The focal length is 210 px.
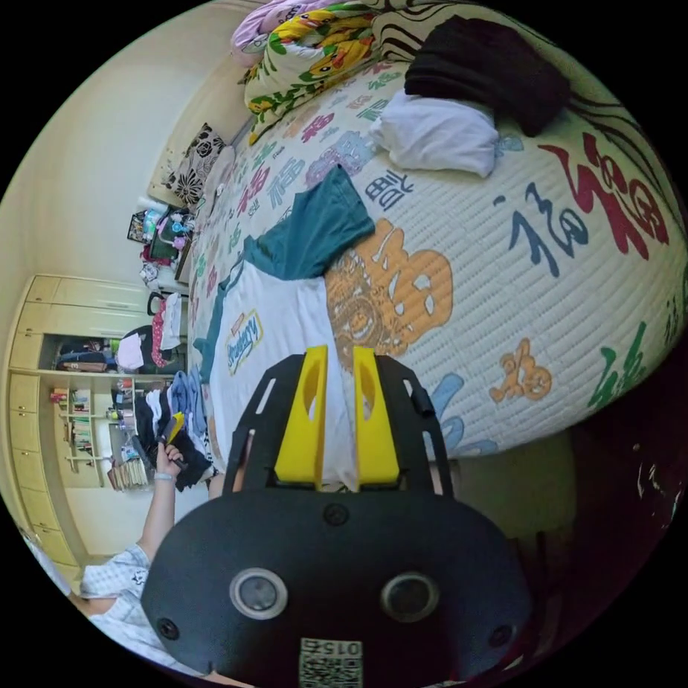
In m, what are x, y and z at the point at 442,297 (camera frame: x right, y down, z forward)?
(0.097, -0.047, 0.192)

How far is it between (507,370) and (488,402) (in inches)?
1.32

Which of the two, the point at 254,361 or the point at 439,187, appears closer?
the point at 439,187

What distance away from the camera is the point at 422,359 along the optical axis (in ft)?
0.648

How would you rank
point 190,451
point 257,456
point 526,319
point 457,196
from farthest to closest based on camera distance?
point 190,451 > point 457,196 > point 526,319 > point 257,456

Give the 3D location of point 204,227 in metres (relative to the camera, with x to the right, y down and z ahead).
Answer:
(-0.894, -0.762, 1.066)

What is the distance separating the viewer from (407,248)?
0.216m

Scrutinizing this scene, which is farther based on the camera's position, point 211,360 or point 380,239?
point 211,360

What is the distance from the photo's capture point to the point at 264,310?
391mm

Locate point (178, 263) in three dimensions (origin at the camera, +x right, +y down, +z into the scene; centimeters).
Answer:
(-159.1, -79.4, 156.6)

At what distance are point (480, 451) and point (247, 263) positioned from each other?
0.572 meters

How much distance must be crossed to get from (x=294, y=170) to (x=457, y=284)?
471mm

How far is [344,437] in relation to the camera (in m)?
0.250

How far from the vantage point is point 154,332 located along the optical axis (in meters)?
1.425

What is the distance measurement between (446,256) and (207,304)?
0.826m

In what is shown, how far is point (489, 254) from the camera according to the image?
0.531 feet

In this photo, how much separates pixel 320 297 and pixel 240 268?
33.7 cm

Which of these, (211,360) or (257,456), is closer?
(257,456)

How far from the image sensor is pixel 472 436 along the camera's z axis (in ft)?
0.550

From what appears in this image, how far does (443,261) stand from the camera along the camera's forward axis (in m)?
0.191

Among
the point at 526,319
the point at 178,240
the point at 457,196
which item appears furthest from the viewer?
the point at 178,240

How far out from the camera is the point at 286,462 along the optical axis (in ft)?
0.197

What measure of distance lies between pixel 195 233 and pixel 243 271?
128.0cm
